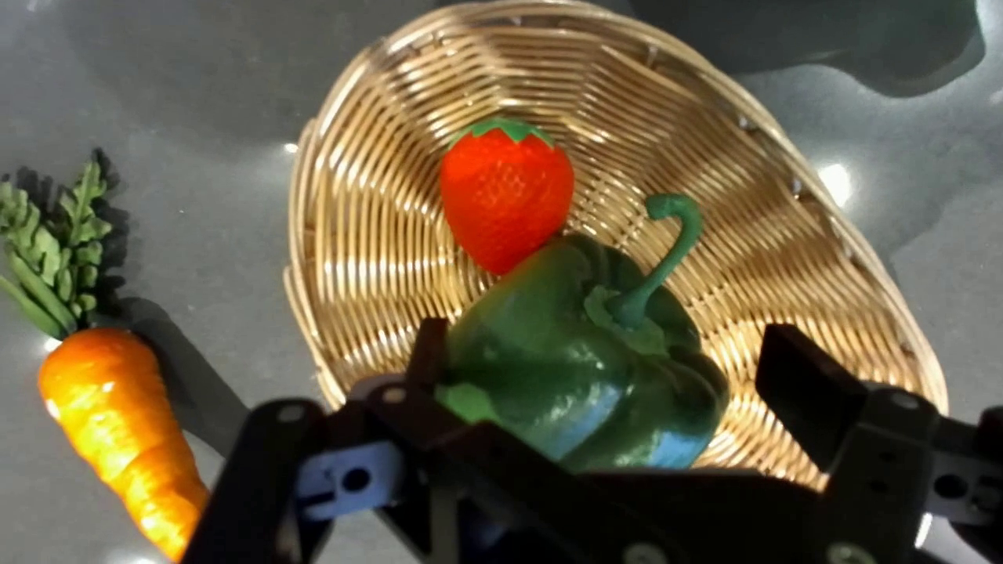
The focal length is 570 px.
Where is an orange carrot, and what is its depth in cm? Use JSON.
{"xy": [99, 377], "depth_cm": 21.9}
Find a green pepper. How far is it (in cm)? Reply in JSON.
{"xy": [580, 366], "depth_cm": 14.1}
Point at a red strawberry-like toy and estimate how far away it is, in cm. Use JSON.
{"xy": [506, 175], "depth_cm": 18.2}
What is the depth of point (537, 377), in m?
0.141
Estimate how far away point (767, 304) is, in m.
0.199
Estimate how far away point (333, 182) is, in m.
0.183
